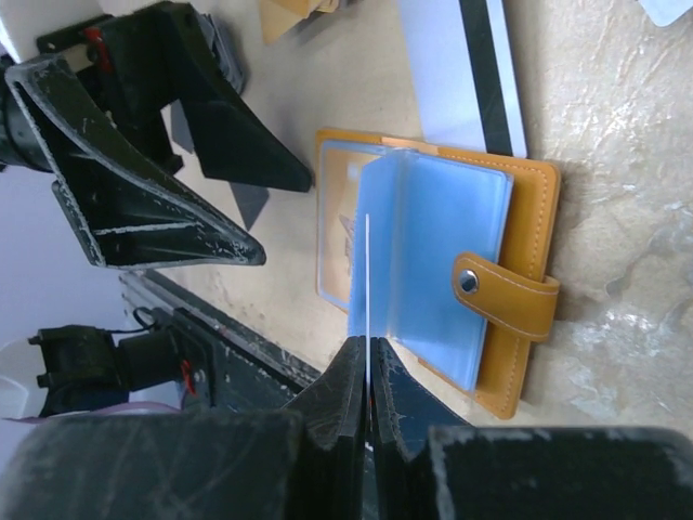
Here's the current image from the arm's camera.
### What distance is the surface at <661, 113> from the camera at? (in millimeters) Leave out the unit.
136

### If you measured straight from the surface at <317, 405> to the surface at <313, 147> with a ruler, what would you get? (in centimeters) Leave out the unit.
22.5

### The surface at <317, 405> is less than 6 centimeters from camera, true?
no

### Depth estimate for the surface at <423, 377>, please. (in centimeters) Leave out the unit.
24.1

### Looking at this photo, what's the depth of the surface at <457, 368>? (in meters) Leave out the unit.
0.195

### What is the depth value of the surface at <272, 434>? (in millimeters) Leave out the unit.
33

